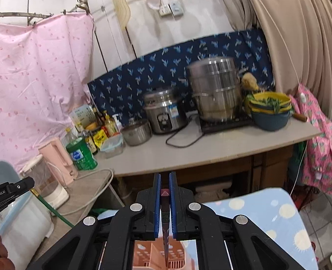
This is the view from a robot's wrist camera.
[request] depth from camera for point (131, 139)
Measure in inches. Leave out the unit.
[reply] 35.2
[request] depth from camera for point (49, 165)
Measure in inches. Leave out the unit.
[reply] 21.6
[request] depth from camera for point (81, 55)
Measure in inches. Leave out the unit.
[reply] 37.6
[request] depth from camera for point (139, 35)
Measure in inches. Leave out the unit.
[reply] 39.4
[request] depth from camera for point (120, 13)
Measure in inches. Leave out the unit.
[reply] 29.4
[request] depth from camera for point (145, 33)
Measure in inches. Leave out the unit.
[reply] 39.0
